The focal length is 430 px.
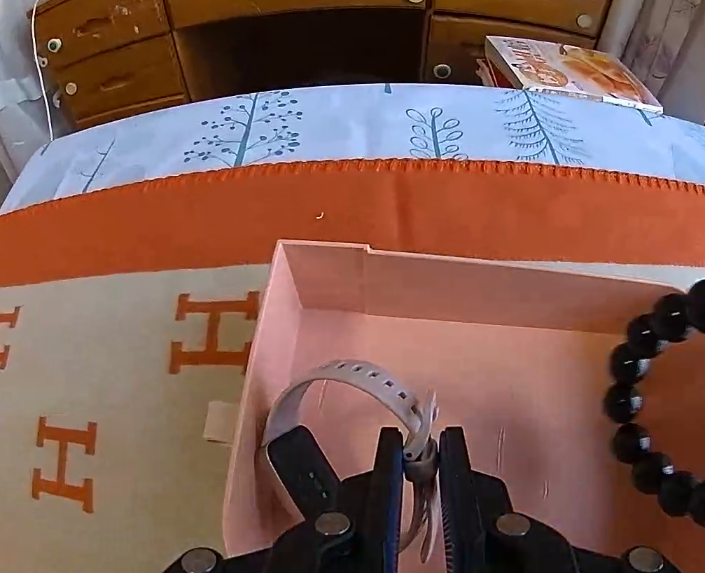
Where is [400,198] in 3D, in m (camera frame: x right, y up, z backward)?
(0.026, 0.049, -0.237)

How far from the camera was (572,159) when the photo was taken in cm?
25.6

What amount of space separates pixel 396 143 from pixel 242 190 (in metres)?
0.101

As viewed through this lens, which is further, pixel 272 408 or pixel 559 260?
pixel 559 260

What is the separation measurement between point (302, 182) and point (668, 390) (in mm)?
222

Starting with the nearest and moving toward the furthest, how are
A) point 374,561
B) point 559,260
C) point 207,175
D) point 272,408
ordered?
1. point 374,561
2. point 272,408
3. point 559,260
4. point 207,175

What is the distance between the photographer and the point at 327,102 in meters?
0.300

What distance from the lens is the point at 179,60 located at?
0.756 metres

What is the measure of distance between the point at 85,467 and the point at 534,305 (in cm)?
22.1

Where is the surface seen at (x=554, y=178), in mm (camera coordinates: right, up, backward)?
(123, 70, -242)

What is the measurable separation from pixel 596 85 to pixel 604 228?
1.397ft

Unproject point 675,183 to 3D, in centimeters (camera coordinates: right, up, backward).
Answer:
(22.9, 8.3, -24.2)

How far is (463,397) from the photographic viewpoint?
171mm

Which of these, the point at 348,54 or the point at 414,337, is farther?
the point at 348,54

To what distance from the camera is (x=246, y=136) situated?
0.930 feet

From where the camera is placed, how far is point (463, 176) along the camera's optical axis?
0.244 metres

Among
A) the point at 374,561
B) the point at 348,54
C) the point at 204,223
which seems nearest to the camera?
the point at 374,561

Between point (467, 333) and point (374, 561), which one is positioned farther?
point (467, 333)

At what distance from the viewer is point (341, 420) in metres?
0.169

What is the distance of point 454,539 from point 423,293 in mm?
116

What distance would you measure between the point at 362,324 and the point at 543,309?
0.080m

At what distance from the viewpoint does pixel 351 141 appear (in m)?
0.270

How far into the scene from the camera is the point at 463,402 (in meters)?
0.170
